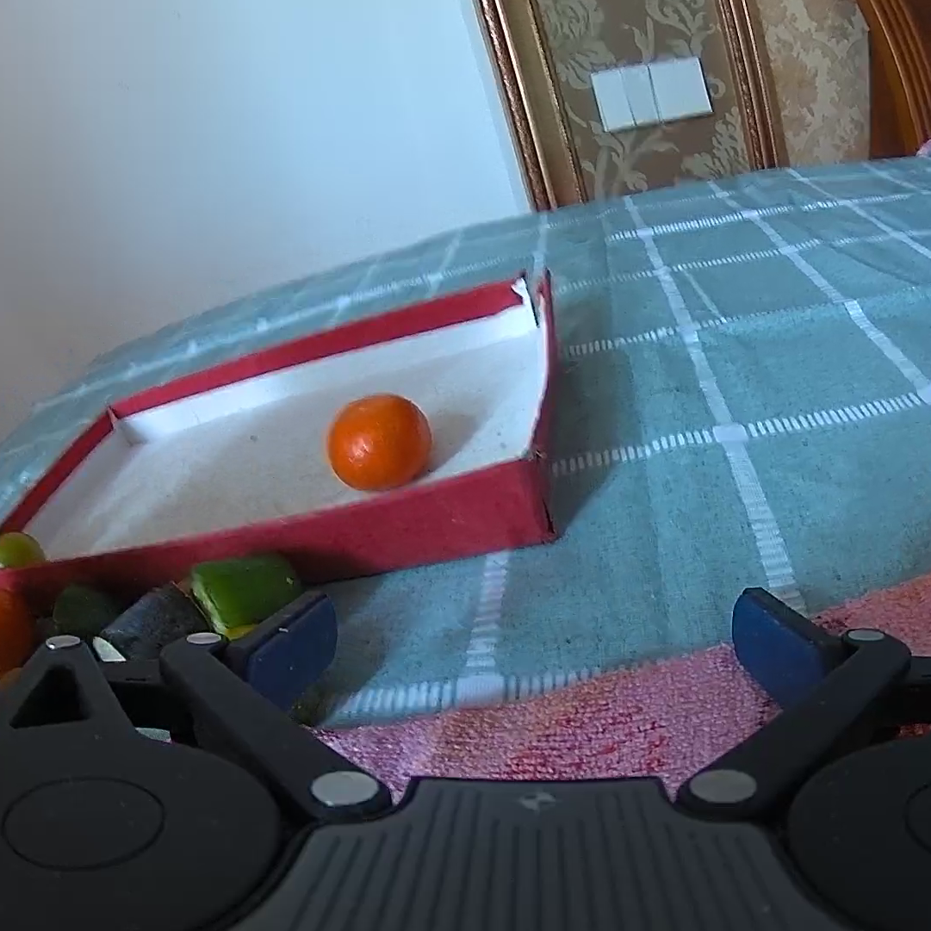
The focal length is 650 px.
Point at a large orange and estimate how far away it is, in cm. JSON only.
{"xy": [381, 436], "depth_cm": 24.7}
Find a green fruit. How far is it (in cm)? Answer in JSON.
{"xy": [238, 592], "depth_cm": 17.7}
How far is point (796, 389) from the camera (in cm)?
25.0
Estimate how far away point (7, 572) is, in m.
0.220
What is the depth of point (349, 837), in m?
0.048
